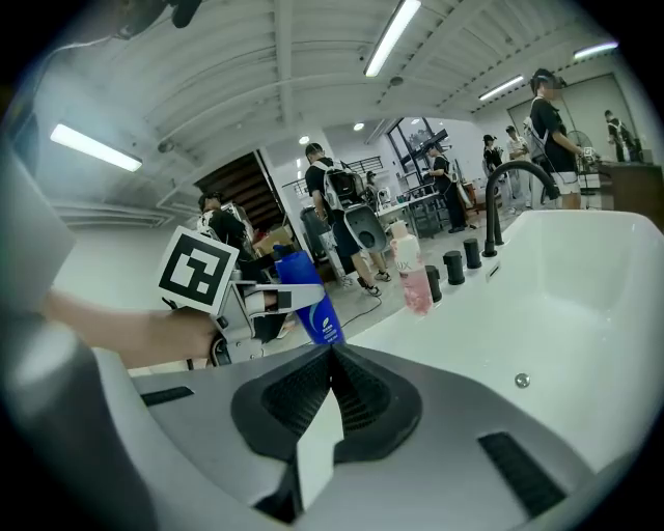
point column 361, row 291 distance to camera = 1.84 metres
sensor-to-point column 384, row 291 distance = 1.61 metres
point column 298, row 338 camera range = 1.41 metres
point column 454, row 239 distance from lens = 2.03 metres
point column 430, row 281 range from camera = 0.32 metres
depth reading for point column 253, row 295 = 0.15 metres
